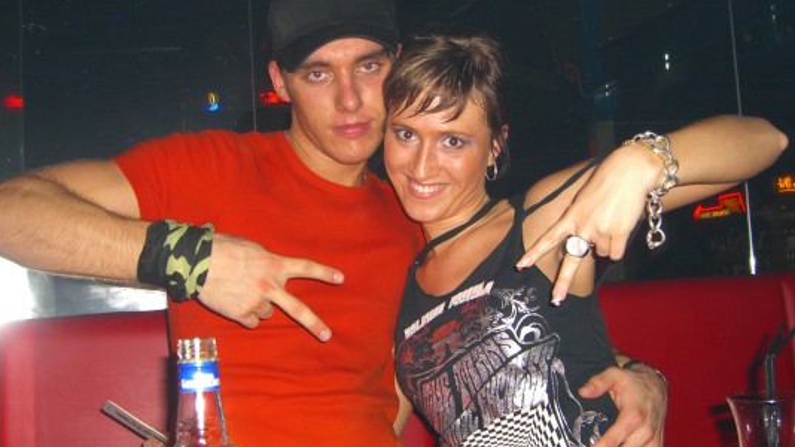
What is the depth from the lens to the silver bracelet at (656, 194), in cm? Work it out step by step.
Edge pixels: (638, 133), (662, 246)
True size parallel to the image plane: about 12.6 cm
Apparent size = sqrt((662 - 638)^2 + (246 - 133)^2) = 116 px
Focal length: about 980 px
Distance from the camera = focal length * true size / apparent size = 980 * 12.6 / 116 = 106.4 cm
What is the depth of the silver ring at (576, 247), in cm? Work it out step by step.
Edge pixels: (563, 247), (591, 247)
True size parallel to the image plane: about 2.8 cm
Apparent size = 591 - 563 = 28 px
Distance from the camera = focal length * true size / apparent size = 980 * 2.8 / 28 = 98.0 cm
